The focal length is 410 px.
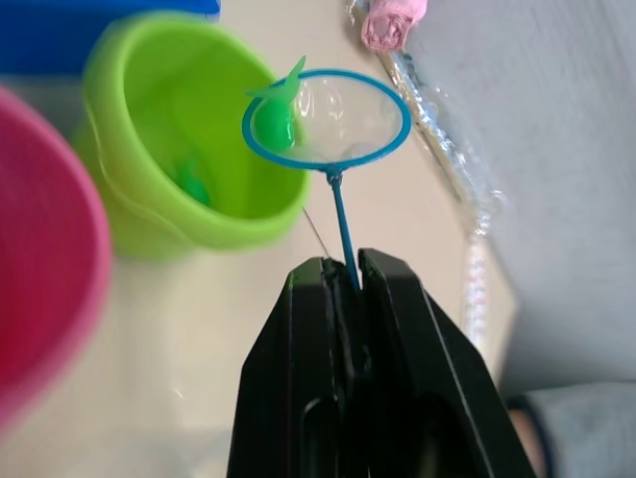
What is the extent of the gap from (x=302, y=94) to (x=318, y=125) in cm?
1.9

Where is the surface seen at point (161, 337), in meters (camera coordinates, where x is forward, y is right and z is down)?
(0.247, -0.095, 0.060)

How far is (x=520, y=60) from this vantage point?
0.558 meters

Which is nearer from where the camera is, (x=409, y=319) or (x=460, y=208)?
(x=409, y=319)

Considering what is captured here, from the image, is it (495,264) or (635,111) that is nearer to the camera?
(635,111)

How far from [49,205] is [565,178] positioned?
0.654 m

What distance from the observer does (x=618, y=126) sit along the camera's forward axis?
0.537m

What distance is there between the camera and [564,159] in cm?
58.9

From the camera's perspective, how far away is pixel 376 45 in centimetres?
51.2

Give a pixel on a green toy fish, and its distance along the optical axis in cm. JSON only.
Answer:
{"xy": [272, 120], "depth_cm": 17.7}

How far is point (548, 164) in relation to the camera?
0.601 meters

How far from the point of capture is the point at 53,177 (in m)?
0.147

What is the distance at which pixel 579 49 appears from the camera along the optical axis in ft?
1.705

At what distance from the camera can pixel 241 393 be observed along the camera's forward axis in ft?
0.205

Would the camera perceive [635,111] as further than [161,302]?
Yes

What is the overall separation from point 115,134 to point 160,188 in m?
0.026

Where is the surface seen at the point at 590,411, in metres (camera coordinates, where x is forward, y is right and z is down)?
(0.588, 0.398, 0.252)

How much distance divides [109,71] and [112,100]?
0.48 inches
